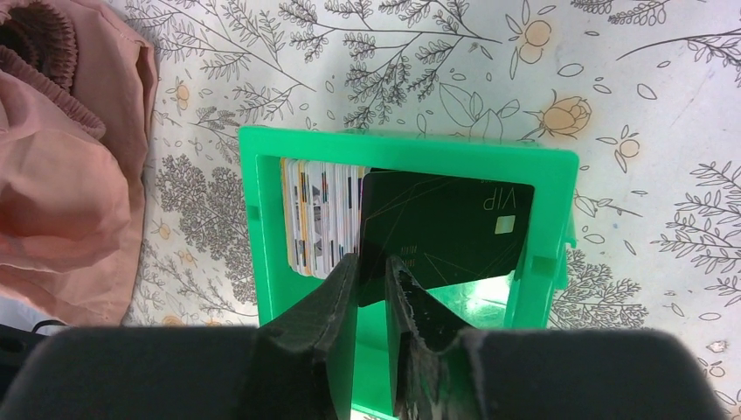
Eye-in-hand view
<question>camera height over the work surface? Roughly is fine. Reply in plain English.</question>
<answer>It's 19 cm up.</answer>
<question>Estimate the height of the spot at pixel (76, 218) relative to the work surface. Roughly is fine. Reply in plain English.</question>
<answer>It's 4 cm up.</answer>
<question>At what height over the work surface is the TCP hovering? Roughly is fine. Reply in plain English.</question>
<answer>The drop is 7 cm.</answer>
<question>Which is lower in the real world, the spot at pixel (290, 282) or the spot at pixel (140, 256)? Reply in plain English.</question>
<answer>It's the spot at pixel (140, 256).</answer>
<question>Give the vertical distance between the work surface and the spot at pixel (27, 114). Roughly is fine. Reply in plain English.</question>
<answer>It's 7 cm up.</answer>
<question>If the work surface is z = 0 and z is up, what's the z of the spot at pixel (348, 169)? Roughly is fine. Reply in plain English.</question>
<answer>It's 7 cm up.</answer>
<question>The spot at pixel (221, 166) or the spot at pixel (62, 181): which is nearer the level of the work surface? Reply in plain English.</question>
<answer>It's the spot at pixel (221, 166).</answer>
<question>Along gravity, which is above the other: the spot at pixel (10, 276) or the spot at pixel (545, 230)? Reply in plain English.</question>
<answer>It's the spot at pixel (545, 230).</answer>
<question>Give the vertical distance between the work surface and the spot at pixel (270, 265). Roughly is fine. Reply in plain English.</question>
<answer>It's 8 cm up.</answer>
